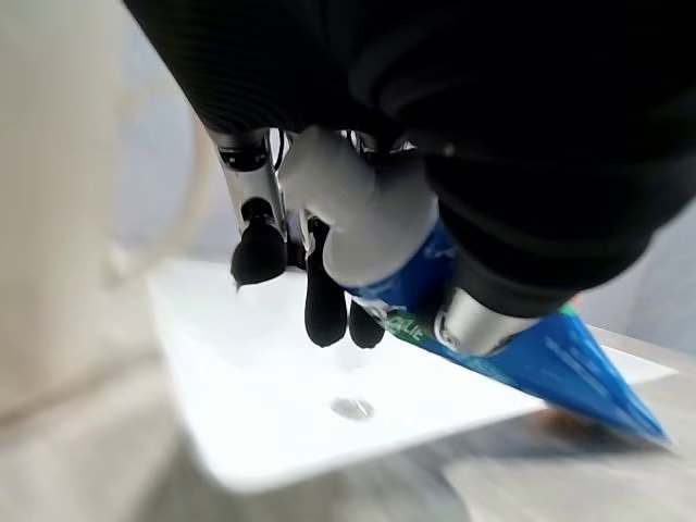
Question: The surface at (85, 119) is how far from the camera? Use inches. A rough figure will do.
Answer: 5

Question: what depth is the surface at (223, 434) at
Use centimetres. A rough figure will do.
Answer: 12

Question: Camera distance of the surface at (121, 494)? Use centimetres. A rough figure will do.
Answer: 9

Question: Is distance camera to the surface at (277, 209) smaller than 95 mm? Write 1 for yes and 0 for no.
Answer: 0

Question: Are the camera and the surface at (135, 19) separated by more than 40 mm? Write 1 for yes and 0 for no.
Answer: 1

